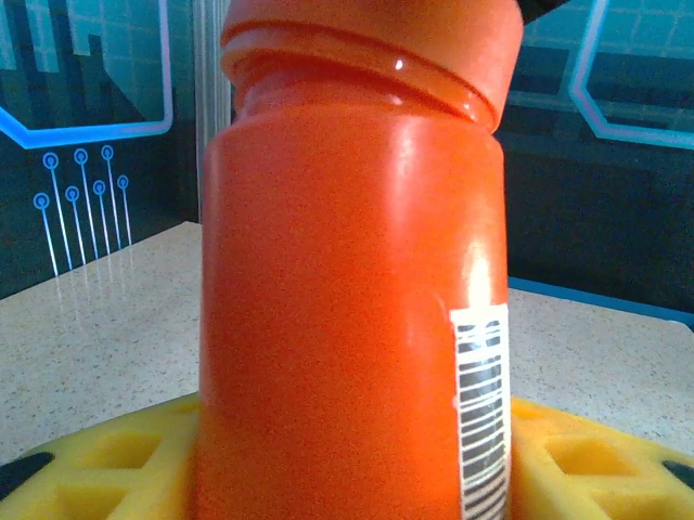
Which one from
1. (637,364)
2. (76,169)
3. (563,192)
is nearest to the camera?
(637,364)

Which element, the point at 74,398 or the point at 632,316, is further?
the point at 632,316

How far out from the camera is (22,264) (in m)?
0.43

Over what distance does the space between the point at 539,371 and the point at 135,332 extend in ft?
1.23

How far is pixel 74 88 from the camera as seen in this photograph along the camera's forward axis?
0.44 m

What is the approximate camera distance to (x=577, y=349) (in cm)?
43.1

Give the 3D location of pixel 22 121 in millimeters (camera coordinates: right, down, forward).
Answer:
(-311, -132, 400)

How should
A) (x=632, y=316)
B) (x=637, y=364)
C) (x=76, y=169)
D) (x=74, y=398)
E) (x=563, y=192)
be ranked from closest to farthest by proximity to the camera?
1. (x=74, y=398)
2. (x=637, y=364)
3. (x=76, y=169)
4. (x=632, y=316)
5. (x=563, y=192)

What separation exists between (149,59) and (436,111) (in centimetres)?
59.2

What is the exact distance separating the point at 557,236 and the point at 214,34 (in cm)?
56.3

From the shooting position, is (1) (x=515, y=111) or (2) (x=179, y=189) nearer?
(1) (x=515, y=111)

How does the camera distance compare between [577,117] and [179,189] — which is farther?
[179,189]

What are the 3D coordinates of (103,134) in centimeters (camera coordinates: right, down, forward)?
(-28.5, -14.6, 49.0)

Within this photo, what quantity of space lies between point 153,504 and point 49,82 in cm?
50.1

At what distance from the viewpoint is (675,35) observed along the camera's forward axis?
470 millimetres

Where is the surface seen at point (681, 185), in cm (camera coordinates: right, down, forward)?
(41.2, -9.1, 51.5)

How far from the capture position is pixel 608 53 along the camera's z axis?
493 millimetres

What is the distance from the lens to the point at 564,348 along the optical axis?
0.43 meters

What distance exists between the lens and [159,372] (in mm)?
338

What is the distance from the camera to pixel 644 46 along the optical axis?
0.48 metres

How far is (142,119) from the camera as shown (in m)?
0.54

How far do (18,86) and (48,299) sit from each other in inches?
8.06

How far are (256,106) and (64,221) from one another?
0.50m
